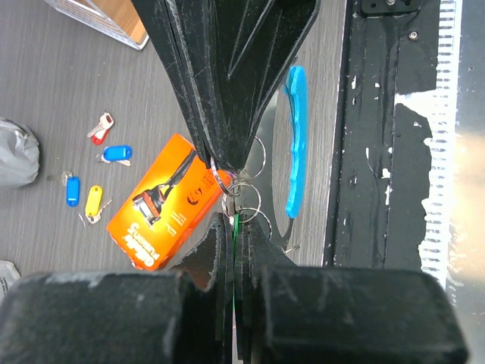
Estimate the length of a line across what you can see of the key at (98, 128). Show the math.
True size ≈ 4.9 cm
Edge pixels: (90, 137), (111, 116)
Size in the image = √((111 - 90)² + (137 - 116)²) = 30 px
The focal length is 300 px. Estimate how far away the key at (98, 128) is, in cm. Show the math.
Distance = focal length × true size / size in the image = 300 × 4.9 / 30 = 49.0 cm
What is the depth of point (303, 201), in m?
0.390
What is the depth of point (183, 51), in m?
0.102
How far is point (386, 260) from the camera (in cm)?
35.8
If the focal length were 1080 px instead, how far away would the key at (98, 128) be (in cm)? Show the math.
Distance = focal length × true size / size in the image = 1080 × 4.9 / 30 = 176.4 cm
